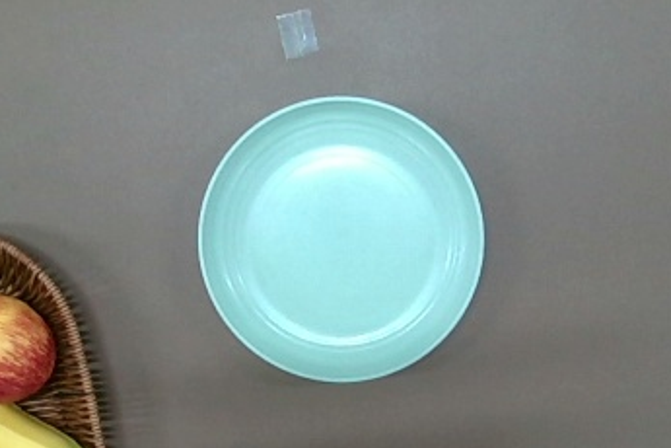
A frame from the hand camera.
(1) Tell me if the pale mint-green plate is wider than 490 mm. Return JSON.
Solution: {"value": false}
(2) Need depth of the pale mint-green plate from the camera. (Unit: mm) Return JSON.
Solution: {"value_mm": 538}
